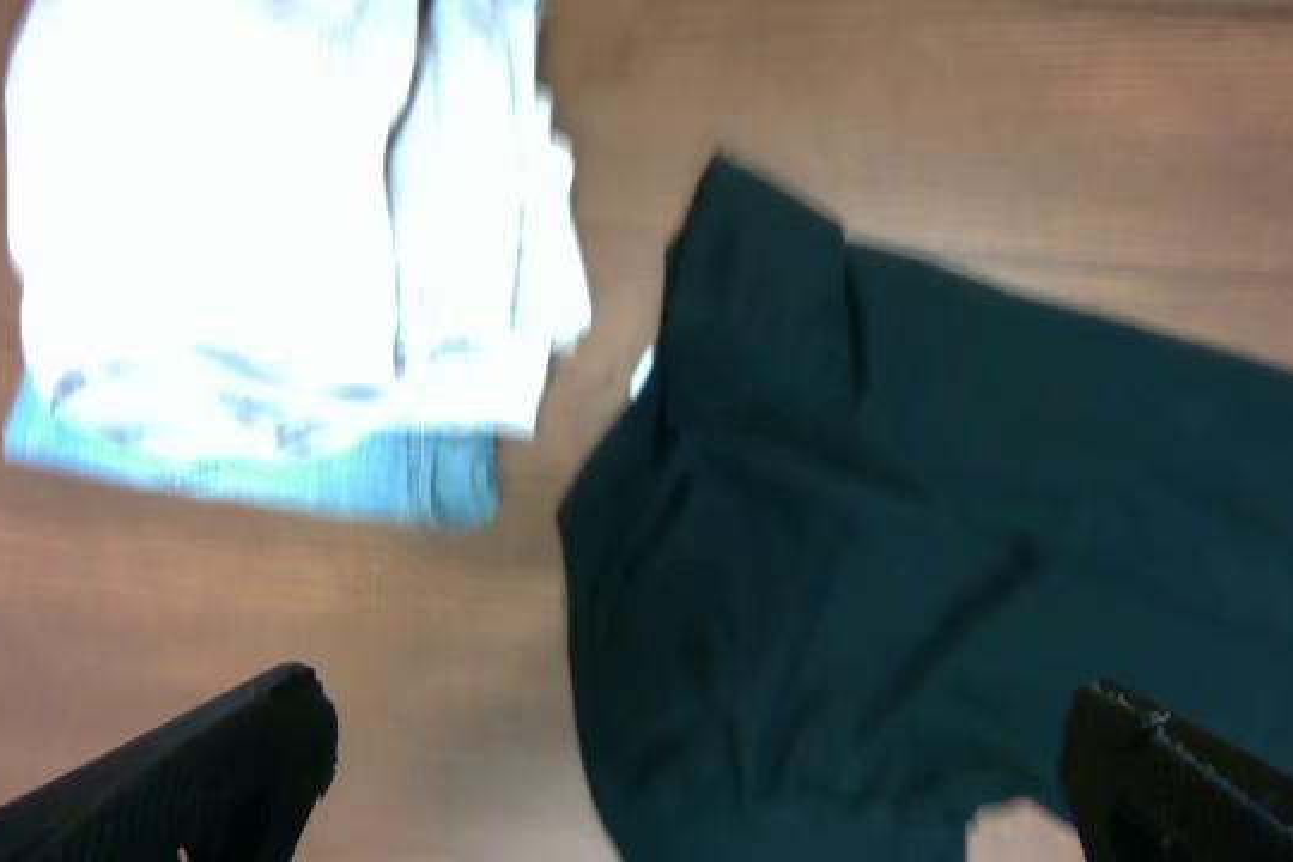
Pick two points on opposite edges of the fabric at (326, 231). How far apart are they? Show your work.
True span ≈ 27.8 cm
Edges: (10, 231), (573, 231)
Apparent span = 573 - 10 = 563 px
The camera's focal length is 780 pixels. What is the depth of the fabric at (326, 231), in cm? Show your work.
Distance from the camera = focal length * true span / apparent span = 780 * 27.8 / 563 = 38.5 cm
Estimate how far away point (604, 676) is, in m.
0.43
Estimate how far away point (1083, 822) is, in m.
0.09
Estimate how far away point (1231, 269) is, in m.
0.46
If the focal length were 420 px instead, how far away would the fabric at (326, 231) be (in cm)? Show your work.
Distance from the camera = focal length * true span / apparent span = 420 * 27.8 / 563 = 20.7 cm
